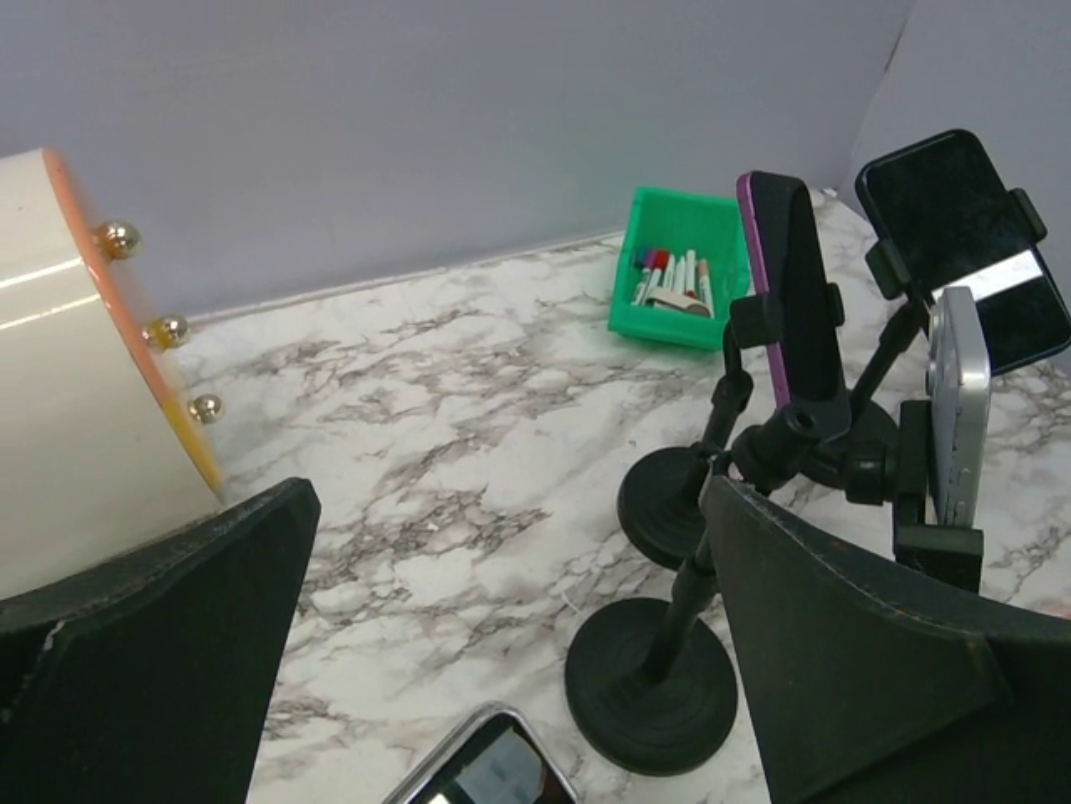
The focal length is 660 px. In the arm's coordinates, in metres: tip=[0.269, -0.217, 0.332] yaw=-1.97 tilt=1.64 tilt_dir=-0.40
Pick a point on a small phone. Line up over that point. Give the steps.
Small phone: at (958, 376)
Going straight down, the gripper lands at: (503, 725)
Error right in the image ≈ 0.122 m
Error up in the image ≈ 0.041 m
Image right, in the arm's axes = (cos(yaw), sin(yaw)) = (cos(-1.97), sin(-1.97)) = (-0.389, -0.921)
Image up, in the arm's axes = (-sin(yaw), cos(yaw)) = (0.921, -0.389)
Move = error right · image right + error up · image up = 0.122 · (-0.389, -0.921) + 0.041 · (0.921, -0.389) = (-0.010, -0.128) m
New position = tip + move = (0.269, -0.217) + (-0.010, -0.128) = (0.259, -0.345) m
Length of the move = √((-0.010)² + (-0.128)²) = 0.128 m
Lined up already (within 0.02 m)? 0.128 ≥ 0.02, so no
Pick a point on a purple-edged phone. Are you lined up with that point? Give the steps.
Purple-edged phone: at (775, 201)
Going straight down, the gripper lands at: (503, 725)
Error right in the image ≈ 0.133 m
Error up in the image ≈ 0.225 m
Image right, in the arm's axes = (cos(yaw), sin(yaw)) = (cos(-1.97), sin(-1.97)) = (-0.389, -0.921)
Image up, in the arm's axes = (-sin(yaw), cos(yaw)) = (0.921, -0.389)
Move = error right · image right + error up · image up = 0.133 · (-0.389, -0.921) + 0.225 · (0.921, -0.389) = (0.155, -0.210) m
New position = tip + move = (0.269, -0.217) + (0.155, -0.210) = (0.424, -0.427) m
Length of the move = √(0.155² + (-0.210)²) = 0.261 m
Lined up (within 0.02 m)? 0.261 ≥ 0.02, so no
